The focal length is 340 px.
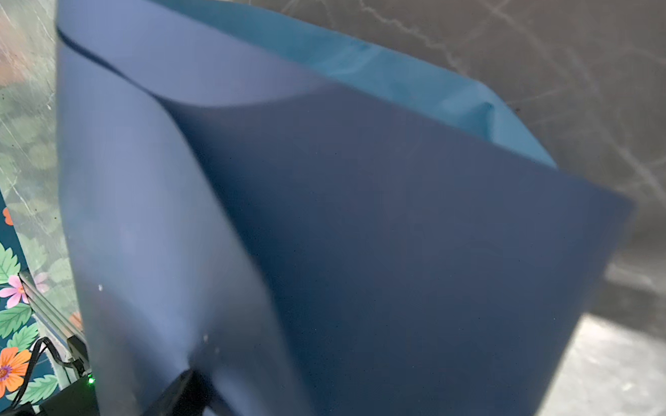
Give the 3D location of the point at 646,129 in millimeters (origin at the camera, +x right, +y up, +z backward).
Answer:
(77, 18, -82)

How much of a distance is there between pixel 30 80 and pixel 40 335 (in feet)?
1.862

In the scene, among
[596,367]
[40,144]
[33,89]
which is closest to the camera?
[596,367]

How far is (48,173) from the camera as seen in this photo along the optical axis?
354 mm

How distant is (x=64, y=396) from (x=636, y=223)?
1.881 feet

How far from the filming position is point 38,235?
45.9 cm

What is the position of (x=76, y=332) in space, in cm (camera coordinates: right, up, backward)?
(-37.2, -16.8, -49.7)

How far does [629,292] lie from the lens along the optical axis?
0.096m

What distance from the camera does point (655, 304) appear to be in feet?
0.306

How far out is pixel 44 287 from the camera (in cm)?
53.8

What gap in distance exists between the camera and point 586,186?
9.2cm

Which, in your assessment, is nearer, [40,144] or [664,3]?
[664,3]

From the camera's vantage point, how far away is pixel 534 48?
89mm

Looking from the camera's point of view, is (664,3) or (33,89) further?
(33,89)

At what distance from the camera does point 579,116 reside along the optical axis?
8.9 centimetres

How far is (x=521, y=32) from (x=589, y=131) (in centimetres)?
3.0

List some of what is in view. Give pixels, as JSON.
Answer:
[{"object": "paper", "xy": [348, 240]}]
